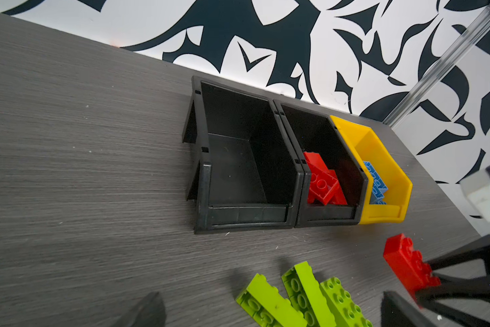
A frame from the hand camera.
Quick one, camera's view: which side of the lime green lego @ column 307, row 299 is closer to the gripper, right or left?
Left.
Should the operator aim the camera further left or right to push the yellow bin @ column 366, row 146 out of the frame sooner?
Left.
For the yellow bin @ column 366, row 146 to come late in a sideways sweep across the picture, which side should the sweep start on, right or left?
Left.
